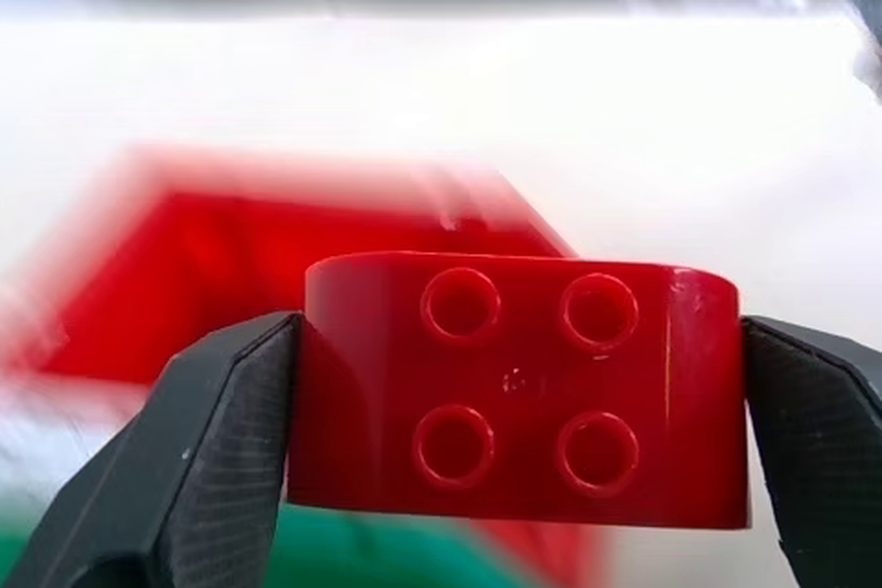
How long is the red block at (483, 388) in reality? In inches, please. Use a full sentence.
Answer: The longest side of the red block at (483, 388) is approximately 2.2 inches.
The red block at (483, 388) width? In inches, please. Use a full sentence.
Answer: The width of the red block at (483, 388) is 1.2 inches.
